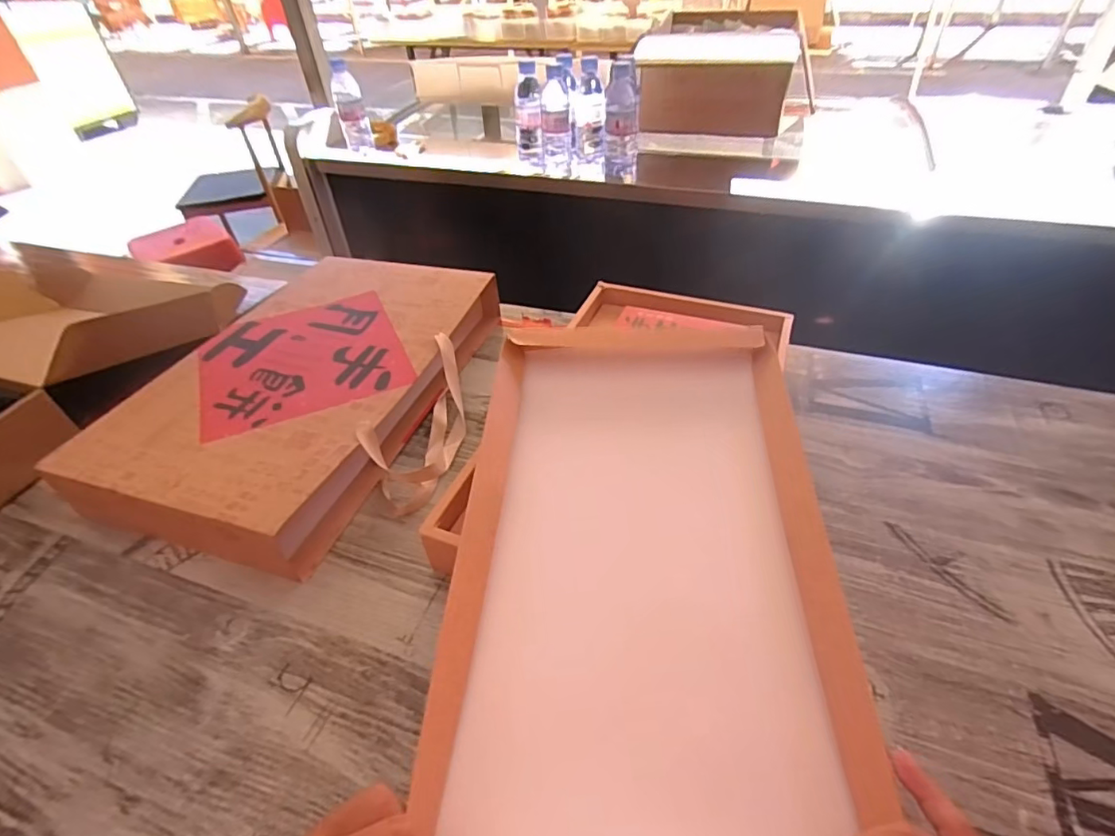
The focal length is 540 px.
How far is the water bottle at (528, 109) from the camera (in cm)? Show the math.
Edge pixels: (525, 61), (530, 166)
Actual size ≈ 21.1 cm
Size in the image = √((530 − 525)² + (166 − 61)²) = 105 px
Depth = focal length × actual size ÷ size in the image = 540 × 21.1 ÷ 105 = 108.5 cm
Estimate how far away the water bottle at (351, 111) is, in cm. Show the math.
Edge pixels: (334, 59), (362, 150)
Actual size ≈ 20.6 cm
Size in the image = √((362 − 334)² + (150 − 59)²) = 95 px
Depth = focal length × actual size ÷ size in the image = 540 × 20.6 ÷ 95 = 117.1 cm
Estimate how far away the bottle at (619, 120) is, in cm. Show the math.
Edge pixels: (621, 57), (620, 182)
Actual size ≈ 23.9 cm
Size in the image = √((621 − 620)² + (182 − 57)²) = 125 px
Depth = focal length × actual size ÷ size in the image = 540 × 23.9 ÷ 125 = 103.2 cm
